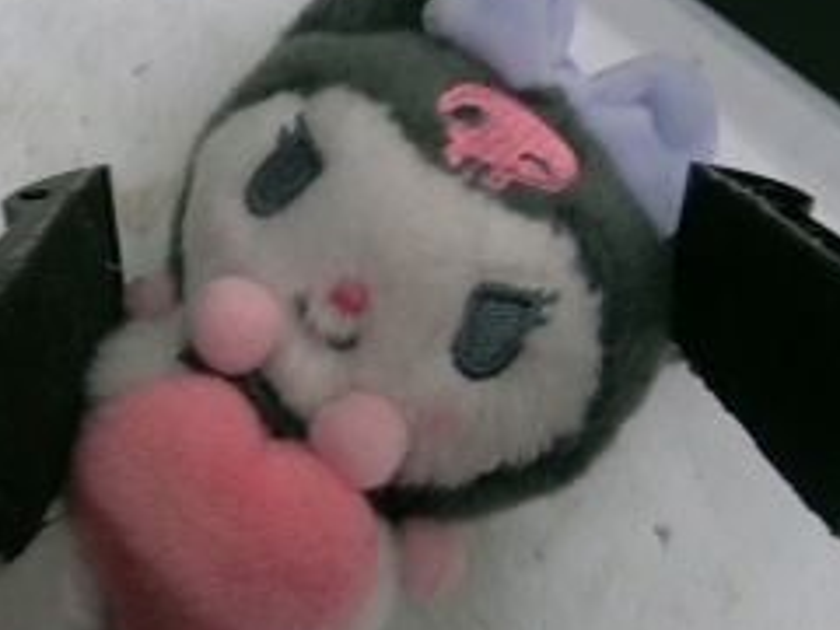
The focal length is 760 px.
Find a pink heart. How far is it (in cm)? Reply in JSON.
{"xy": [229, 533], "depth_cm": 6.8}
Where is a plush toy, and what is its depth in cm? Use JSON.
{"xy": [376, 369], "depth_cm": 7.7}
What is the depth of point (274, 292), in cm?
7.8
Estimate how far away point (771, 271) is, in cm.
8.7
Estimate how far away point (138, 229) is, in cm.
13.3
